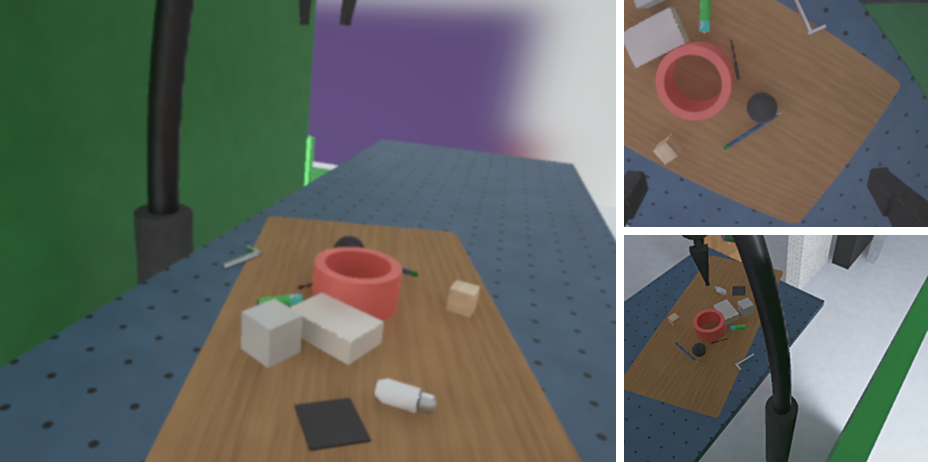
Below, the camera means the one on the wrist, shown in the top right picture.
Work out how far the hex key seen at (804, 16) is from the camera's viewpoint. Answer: 35.9 centimeters.
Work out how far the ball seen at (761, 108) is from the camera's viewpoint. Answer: 36.3 centimeters.
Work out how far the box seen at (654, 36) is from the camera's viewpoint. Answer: 33.3 centimeters.
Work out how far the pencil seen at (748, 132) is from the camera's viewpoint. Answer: 41.3 centimeters.
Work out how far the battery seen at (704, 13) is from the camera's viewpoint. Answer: 34.0 centimeters.
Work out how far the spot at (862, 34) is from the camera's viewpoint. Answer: 38.1 centimeters.
